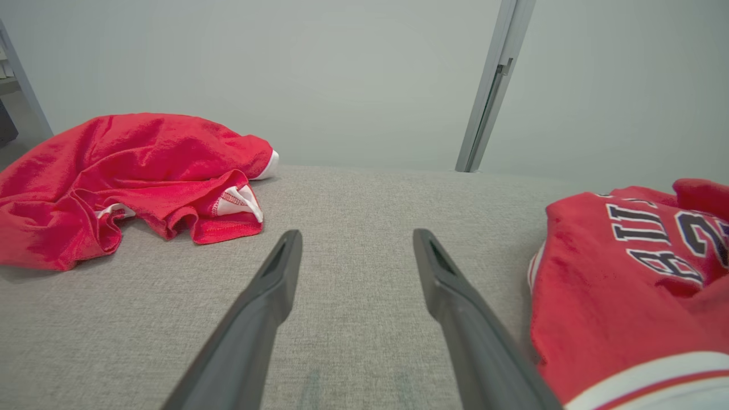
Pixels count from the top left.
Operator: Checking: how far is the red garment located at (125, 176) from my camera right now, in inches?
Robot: 10.2 inches
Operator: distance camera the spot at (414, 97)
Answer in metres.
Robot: 0.607 metres
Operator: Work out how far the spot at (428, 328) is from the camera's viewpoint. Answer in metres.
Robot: 0.176 metres
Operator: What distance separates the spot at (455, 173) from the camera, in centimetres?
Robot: 40.7 centimetres
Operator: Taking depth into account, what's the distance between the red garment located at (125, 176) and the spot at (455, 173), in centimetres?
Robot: 38.5 centimetres
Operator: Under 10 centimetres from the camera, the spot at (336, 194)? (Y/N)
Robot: N
